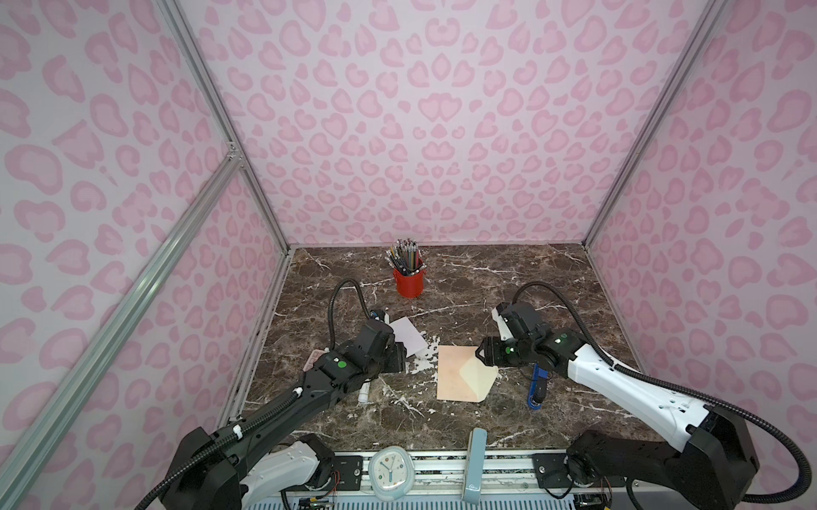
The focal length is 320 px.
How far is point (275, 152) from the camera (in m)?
0.978
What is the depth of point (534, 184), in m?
1.074
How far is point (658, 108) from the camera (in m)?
0.864
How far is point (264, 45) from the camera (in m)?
0.774
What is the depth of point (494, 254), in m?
1.204
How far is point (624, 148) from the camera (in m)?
0.975
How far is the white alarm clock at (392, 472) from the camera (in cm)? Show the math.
Actual size ≈ 11.1 cm
Edge pixels: (368, 472), (416, 472)
Size in the image = 416 - 368 = 48 px
Depth = focal length * actual size / size in the image = 320 * 11.1 / 48 = 74.0 cm
